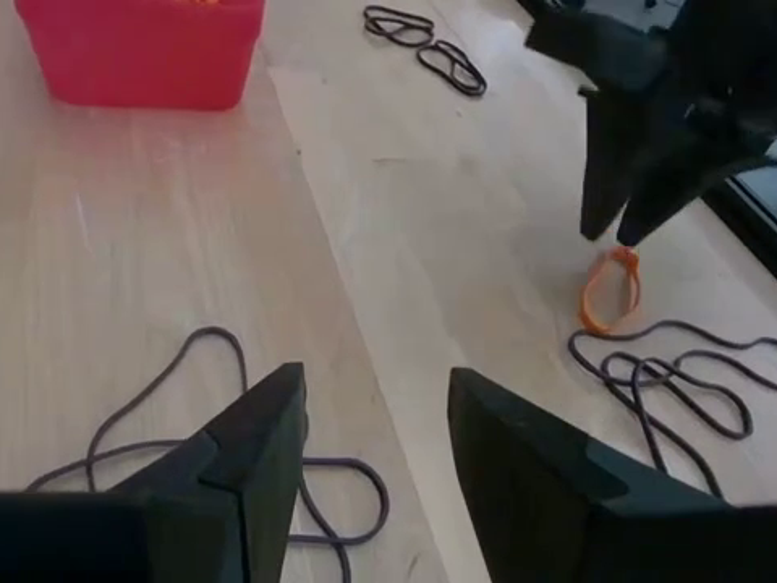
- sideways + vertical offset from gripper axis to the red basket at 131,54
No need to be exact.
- 12 centimetres to the left / 8 centimetres up
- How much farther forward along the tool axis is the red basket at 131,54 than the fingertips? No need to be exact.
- 21 centimetres
